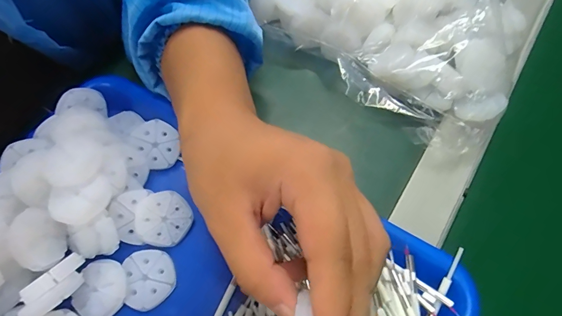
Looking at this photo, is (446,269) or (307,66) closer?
(446,269)

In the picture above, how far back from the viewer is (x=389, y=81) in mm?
304

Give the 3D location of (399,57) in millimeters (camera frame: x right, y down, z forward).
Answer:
(98, -83, 301)

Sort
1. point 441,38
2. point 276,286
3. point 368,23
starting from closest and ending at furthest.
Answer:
1. point 276,286
2. point 441,38
3. point 368,23

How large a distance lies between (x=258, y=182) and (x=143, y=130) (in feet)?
0.497

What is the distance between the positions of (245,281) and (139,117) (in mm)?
188

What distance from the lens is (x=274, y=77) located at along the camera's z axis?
359 mm

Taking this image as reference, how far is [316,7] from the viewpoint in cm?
32.2

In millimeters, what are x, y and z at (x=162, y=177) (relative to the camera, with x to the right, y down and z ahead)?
(-94, 16, 287)

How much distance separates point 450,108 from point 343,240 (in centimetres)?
19.3

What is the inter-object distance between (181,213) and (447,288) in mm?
185

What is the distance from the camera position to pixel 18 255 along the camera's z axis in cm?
21.9

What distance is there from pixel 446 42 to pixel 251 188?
213 millimetres

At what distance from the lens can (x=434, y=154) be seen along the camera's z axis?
0.289 m

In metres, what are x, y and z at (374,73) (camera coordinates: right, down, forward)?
(0.079, -0.071, 0.309)

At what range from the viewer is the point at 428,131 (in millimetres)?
295

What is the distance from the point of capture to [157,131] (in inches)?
11.26

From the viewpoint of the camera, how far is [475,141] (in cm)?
28.5

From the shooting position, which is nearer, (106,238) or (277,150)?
(277,150)

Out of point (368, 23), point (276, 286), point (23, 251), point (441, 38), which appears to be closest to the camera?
point (276, 286)

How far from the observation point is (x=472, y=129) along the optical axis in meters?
0.286

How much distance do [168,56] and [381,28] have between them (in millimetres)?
181

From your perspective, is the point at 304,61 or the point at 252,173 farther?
the point at 304,61
